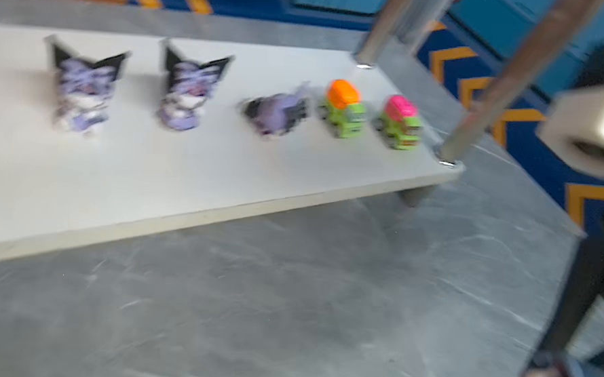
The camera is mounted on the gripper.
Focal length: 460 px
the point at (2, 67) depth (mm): 307
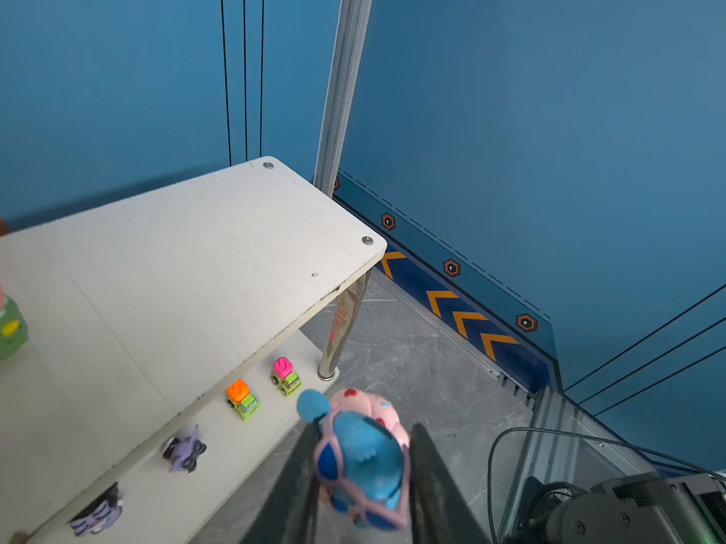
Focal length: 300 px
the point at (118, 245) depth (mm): 253
